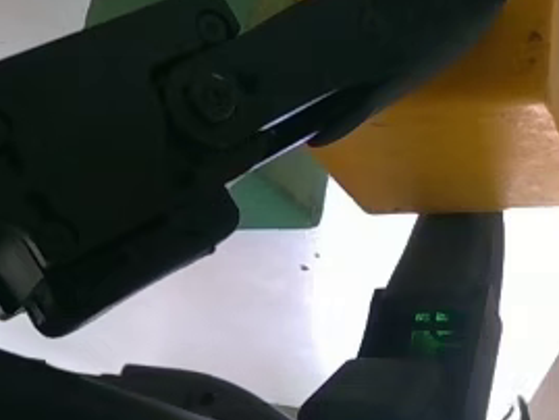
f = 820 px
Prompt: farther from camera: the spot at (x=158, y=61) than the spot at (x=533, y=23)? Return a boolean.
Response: False

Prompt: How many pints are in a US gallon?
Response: Eight pints.

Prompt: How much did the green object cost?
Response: The photo can't tell me that.

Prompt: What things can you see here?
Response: I can see black gripper fingers, a yellow-orange block, a green object and a white surface.

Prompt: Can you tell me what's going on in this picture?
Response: A black robotic gripper is close up against a yellow-orange block, with a green object behind it on a white surface.

